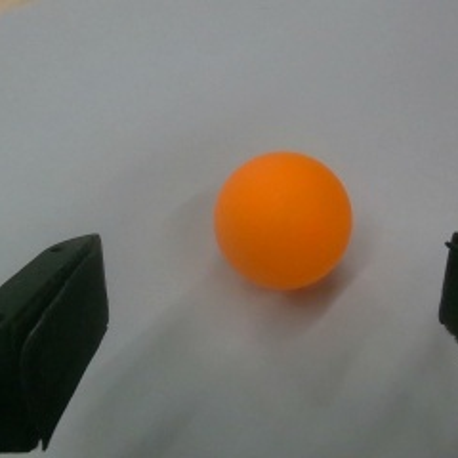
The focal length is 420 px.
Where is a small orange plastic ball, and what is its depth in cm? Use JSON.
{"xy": [283, 222], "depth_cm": 10.6}
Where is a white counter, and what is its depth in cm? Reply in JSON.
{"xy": [115, 115], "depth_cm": 17.7}
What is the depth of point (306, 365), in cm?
11.9
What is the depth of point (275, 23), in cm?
22.0
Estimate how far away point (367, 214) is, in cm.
15.0
